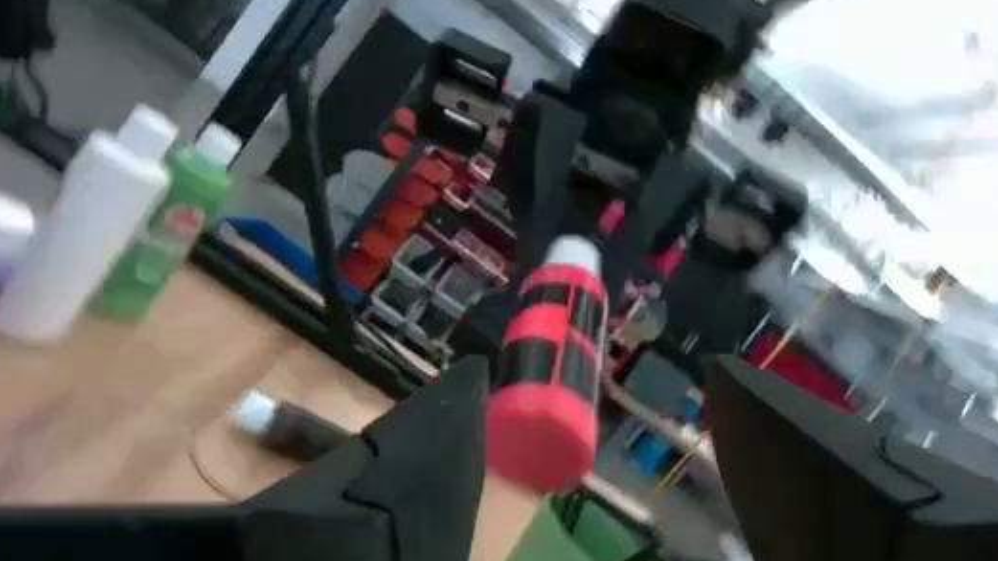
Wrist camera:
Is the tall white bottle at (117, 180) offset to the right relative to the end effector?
Nope.
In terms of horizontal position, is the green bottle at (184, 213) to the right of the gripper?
Nope.
